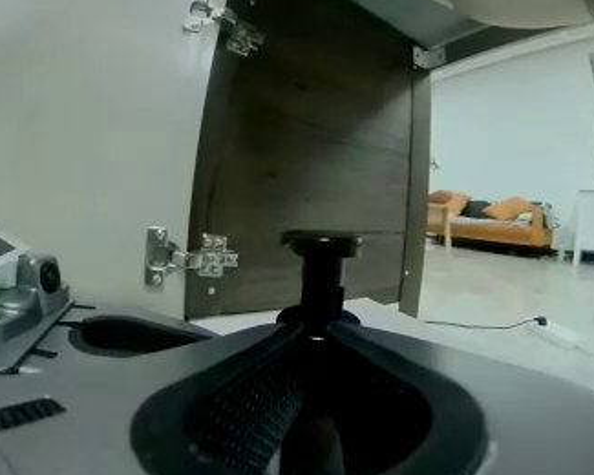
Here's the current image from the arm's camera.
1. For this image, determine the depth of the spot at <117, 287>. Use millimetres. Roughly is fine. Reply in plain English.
That's 270 mm.
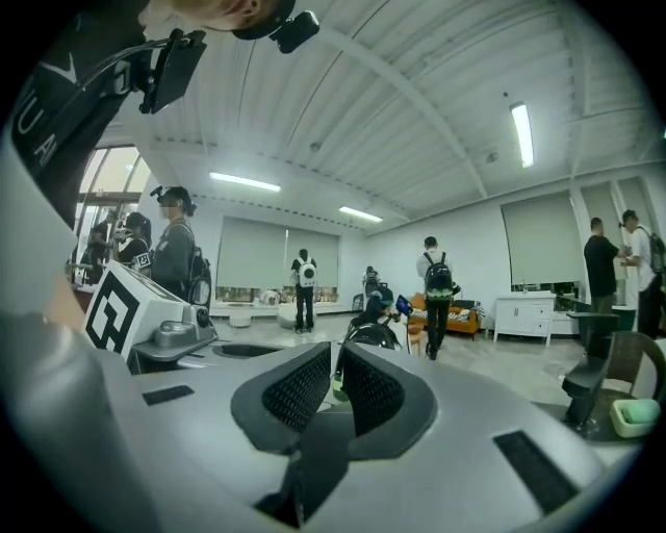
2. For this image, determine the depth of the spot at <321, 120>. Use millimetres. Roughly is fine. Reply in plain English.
That's 1488 mm.
